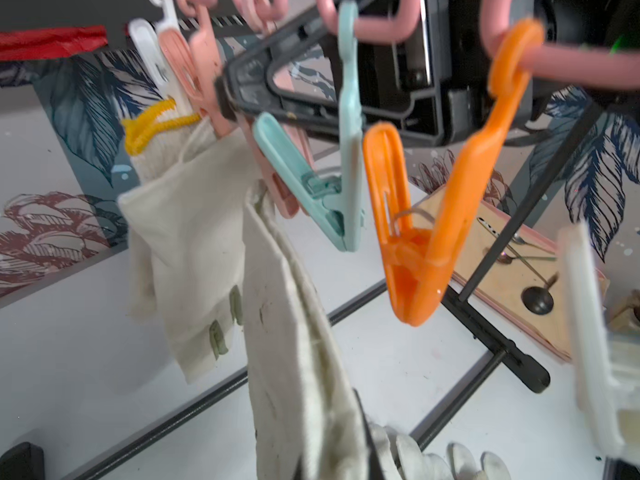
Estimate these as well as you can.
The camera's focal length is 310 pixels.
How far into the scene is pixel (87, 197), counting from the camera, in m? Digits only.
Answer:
0.507
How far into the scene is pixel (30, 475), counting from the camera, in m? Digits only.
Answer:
0.322
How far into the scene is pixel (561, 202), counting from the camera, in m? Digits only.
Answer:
0.626
